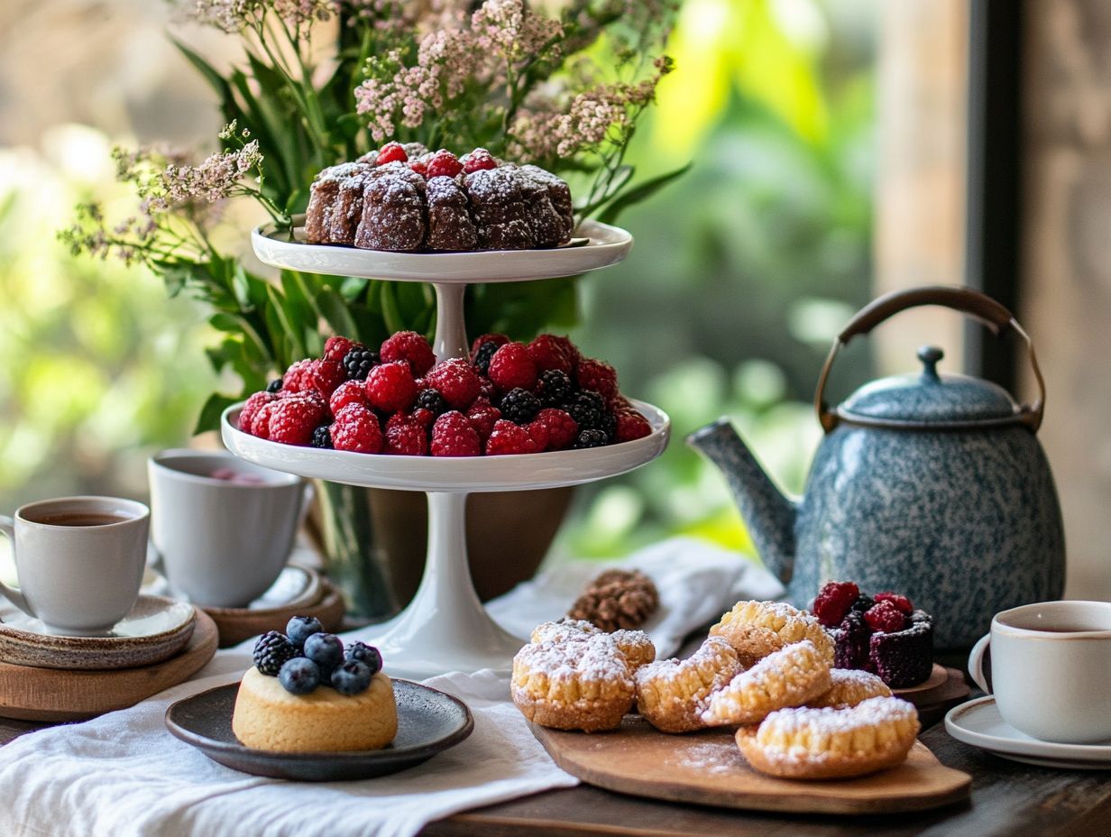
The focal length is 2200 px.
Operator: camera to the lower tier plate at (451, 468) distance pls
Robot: 129.7 centimeters
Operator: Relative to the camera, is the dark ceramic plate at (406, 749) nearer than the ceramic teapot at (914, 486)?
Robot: Yes
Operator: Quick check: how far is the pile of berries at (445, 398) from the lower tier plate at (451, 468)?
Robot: 5.6 centimeters
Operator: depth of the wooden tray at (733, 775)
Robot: 119.8 centimeters
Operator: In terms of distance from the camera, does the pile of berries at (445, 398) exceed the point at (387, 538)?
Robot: No
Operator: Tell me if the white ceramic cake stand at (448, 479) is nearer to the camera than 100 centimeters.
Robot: No
